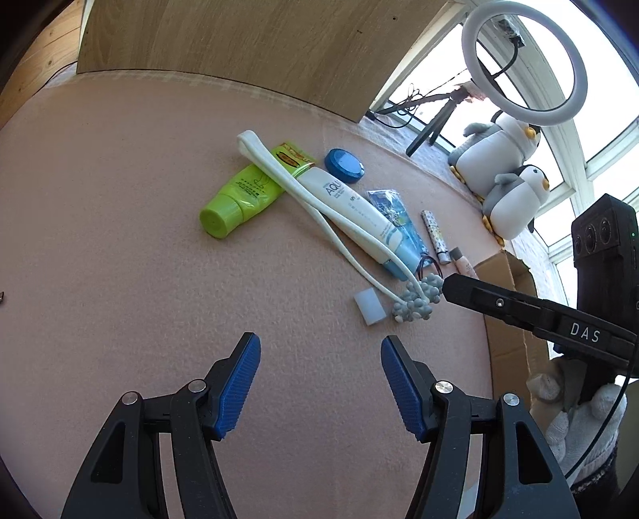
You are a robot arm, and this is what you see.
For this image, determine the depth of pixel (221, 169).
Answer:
8 in
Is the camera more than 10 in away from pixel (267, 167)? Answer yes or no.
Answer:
no
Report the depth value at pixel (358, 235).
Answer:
9 in
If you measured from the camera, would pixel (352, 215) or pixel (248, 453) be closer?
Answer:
pixel (248, 453)
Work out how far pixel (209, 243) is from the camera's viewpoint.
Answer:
7 in
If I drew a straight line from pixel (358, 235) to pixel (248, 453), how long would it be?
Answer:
8 in
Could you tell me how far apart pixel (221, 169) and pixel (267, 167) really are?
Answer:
2 in
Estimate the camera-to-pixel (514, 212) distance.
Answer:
16 in
